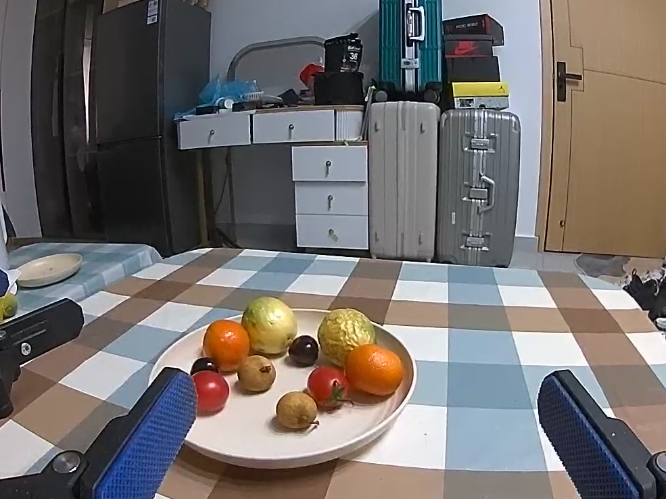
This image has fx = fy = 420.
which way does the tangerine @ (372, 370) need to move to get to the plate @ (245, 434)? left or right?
left

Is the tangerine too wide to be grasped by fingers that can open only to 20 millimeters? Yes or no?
yes

